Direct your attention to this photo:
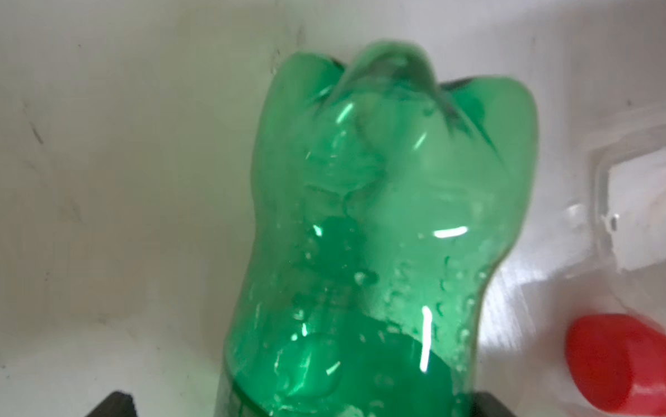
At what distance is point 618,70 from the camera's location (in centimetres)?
13.5

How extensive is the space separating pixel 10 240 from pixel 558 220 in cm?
17.9

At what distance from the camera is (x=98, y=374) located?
0.115 m

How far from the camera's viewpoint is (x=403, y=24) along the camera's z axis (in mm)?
117

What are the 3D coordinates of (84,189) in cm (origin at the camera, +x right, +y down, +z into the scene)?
(-7.4, -0.5, 10.5)

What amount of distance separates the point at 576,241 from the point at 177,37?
0.150 meters

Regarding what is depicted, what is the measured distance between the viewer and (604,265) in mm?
149

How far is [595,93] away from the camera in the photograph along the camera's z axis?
0.135m

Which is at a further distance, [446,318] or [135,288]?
[135,288]

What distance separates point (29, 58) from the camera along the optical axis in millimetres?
96

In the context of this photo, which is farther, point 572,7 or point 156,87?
point 572,7

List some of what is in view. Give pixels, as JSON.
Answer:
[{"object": "green bottle", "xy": [376, 244]}]

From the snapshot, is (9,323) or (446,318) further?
(9,323)

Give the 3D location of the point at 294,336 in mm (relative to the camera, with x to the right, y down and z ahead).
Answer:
(-8, 23, 73)

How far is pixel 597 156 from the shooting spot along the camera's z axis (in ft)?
0.458

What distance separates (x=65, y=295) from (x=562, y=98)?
0.171m

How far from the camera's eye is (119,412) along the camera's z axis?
0.272ft

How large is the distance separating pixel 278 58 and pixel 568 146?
0.336 feet
